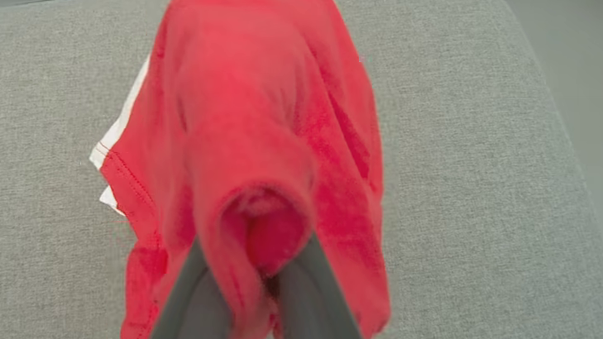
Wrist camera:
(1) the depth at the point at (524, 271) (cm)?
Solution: 27.0 centimeters from the camera.
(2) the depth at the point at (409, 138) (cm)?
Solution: 27.6 centimeters from the camera.
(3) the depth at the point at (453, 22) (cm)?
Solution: 31.0 centimeters from the camera.
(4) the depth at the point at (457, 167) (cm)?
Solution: 27.7 centimeters from the camera.
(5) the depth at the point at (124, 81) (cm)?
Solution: 25.7 centimeters from the camera.
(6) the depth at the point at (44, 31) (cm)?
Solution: 26.8 centimeters from the camera.
